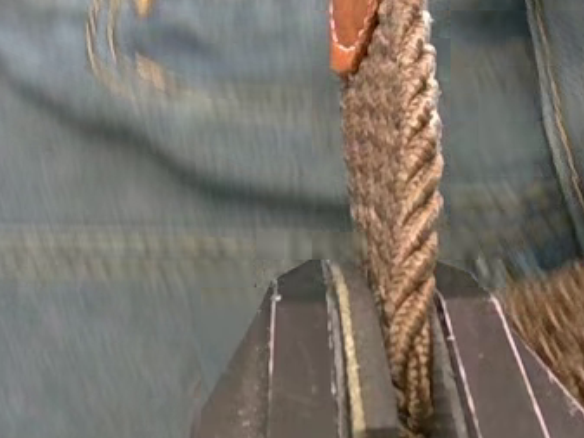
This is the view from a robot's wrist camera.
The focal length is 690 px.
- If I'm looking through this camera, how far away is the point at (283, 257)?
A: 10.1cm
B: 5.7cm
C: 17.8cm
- C
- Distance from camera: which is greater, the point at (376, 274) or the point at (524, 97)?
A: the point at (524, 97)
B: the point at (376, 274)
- A
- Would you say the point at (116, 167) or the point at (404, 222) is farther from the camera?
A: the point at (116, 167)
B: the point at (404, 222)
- A
